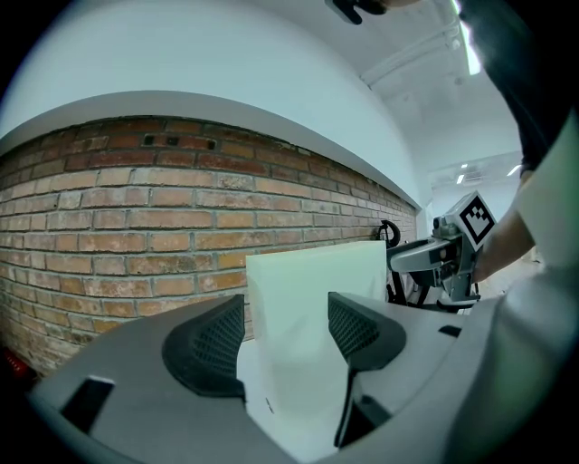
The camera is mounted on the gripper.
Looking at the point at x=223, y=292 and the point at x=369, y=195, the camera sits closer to the point at x=223, y=292.
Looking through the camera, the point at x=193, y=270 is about 315 mm away.
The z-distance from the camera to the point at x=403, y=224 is 1341 mm.
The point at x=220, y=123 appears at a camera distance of 366 mm.
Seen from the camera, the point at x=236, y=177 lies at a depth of 396 mm.
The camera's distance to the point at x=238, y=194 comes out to 397 mm.
